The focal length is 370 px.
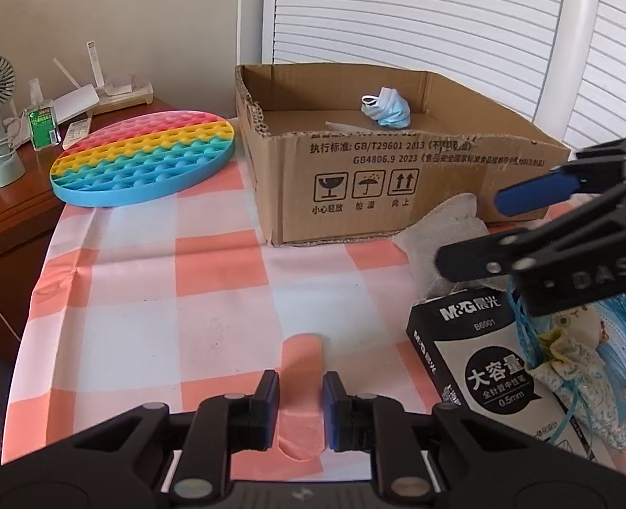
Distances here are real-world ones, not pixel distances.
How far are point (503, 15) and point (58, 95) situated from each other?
880 millimetres

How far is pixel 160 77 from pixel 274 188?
2.623 feet

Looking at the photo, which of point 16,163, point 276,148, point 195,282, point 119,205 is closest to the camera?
point 276,148

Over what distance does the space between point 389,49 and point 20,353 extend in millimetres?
727

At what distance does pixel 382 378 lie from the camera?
0.173m

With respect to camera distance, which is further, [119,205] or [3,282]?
[3,282]

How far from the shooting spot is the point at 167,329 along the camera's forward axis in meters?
0.185

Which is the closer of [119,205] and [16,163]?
[119,205]

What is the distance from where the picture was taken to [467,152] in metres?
0.225

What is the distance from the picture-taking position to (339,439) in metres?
0.099

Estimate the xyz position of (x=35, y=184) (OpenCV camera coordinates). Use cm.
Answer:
(-39.2, -11.1, 41.4)

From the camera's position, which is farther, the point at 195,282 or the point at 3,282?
the point at 3,282

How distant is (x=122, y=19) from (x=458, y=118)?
754 mm

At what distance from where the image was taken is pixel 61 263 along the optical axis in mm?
214

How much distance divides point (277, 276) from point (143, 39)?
81.3 centimetres

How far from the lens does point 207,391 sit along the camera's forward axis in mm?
160

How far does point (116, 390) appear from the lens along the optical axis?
0.501 ft

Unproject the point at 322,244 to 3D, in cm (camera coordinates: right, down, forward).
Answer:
(0.6, -0.6, 24.7)

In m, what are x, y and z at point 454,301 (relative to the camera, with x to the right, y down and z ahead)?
(0.074, 0.024, 0.183)

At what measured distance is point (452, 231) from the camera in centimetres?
21.3

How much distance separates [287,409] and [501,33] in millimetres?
604

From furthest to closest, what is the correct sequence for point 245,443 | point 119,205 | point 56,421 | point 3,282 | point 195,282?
point 3,282 > point 119,205 > point 195,282 > point 56,421 > point 245,443

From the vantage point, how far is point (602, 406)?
4.49 inches
